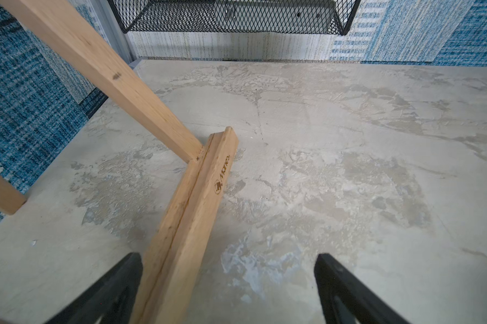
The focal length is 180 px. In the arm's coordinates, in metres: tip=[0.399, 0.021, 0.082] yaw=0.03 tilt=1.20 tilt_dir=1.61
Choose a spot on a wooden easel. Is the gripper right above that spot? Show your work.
Wooden easel: pixel (181, 225)
Where the gripper would land: (232, 284)
Offset right in the image ≈ -0.033 m
Offset up in the image ≈ 0.024 m
Image right, in the arm's axes = (cos(yaw), sin(yaw)) = (cos(0.03), sin(0.03)) = (1.000, 0.030)
Image up, in the arm's axes = (-sin(yaw), cos(yaw)) = (-0.030, 1.000)
Move = offset right * image right + offset up * image up = -0.033 * (1.000, 0.030) + 0.024 * (-0.030, 1.000) = (-0.034, 0.023) m
Goal = tip + move = (0.399, 0.021) + (-0.034, 0.023) = (0.365, 0.044) m
Distance to move = sqrt((-0.034)^2 + 0.023^2) = 0.041 m
Lined up (within 0.02 m)? 0.041 >= 0.02, so no
